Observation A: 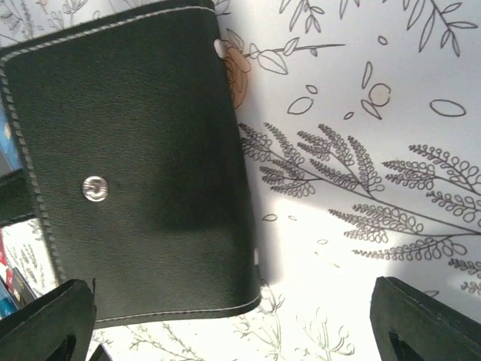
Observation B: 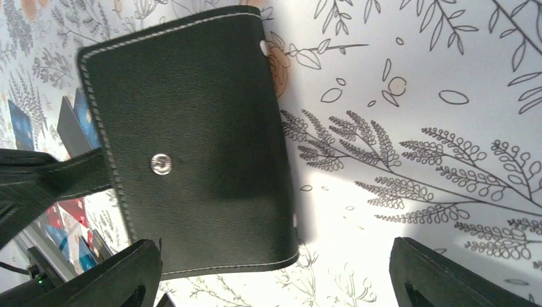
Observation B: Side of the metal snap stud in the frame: left.
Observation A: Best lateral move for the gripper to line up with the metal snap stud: left.
